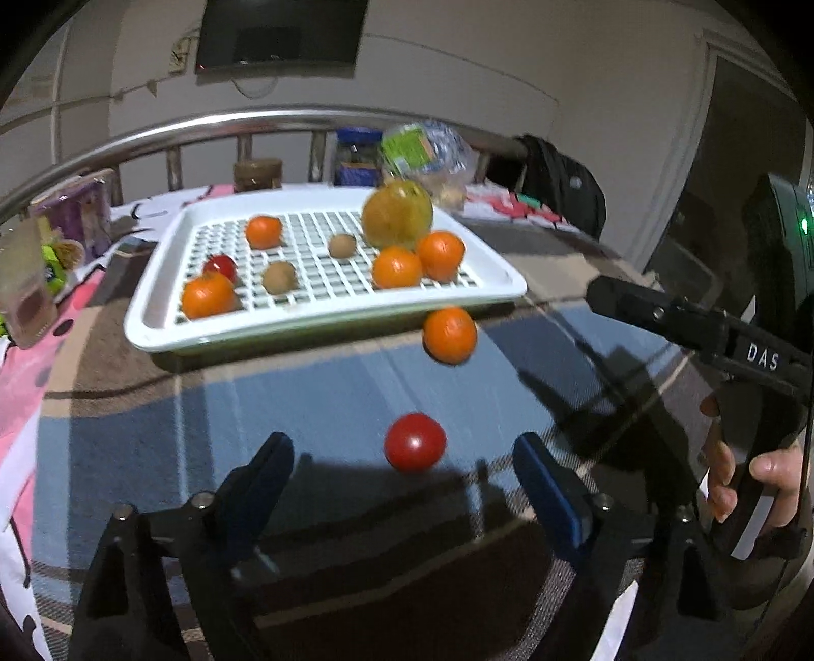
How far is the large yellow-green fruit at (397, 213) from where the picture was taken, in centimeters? In camera coordinates, the large yellow-green fruit at (397, 213) has a depth of 26.5 cm.
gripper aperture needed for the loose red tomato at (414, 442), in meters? The breadth of the loose red tomato at (414, 442) is about 0.029 m.
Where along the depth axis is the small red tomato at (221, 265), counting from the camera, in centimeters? Relative to the camera, the small red tomato at (221, 265) sits at a depth of 19.8 cm.
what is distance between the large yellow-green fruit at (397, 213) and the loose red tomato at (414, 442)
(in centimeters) Measured in 3D, the distance from the large yellow-green fruit at (397, 213) to the loose red tomato at (414, 442) is 20.7 cm.
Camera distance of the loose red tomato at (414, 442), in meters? Seen from the camera, the loose red tomato at (414, 442) lies at a depth of 0.143 m.
